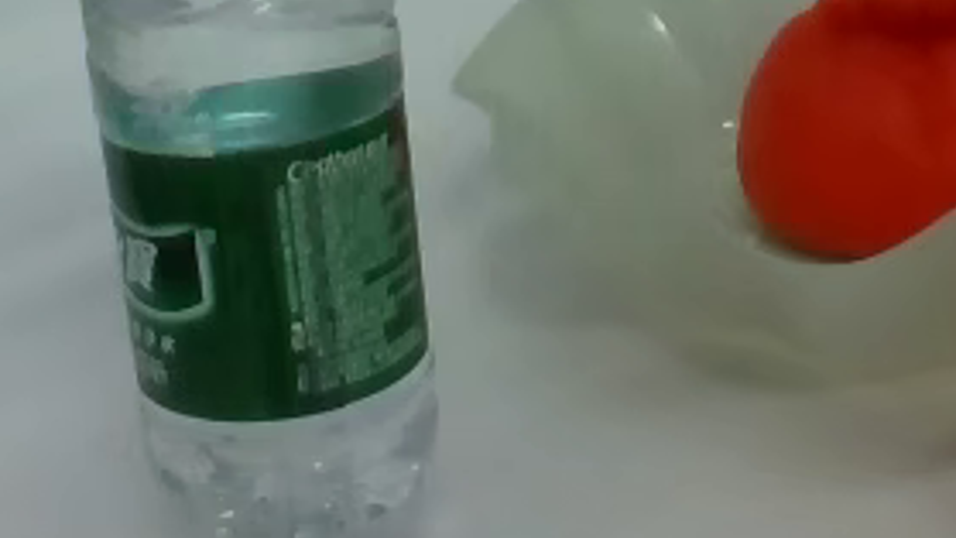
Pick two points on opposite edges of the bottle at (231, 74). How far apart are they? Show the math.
True size ≈ 6.1 cm
Edge pixels: (93, 91), (399, 55)
Size in the image = √((399 − 93)² + (91 − 55)²) = 308 px
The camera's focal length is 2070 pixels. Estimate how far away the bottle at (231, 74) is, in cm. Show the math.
Distance = focal length × true size ÷ size in the image = 2070 × 6.1 ÷ 308 = 41.0 cm
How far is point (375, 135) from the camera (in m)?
0.405
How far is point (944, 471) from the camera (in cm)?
44.4
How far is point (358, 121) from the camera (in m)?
0.401
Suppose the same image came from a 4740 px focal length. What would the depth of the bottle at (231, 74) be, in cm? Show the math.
Distance = focal length × true size ÷ size in the image = 4740 × 6.1 ÷ 308 = 93.9 cm
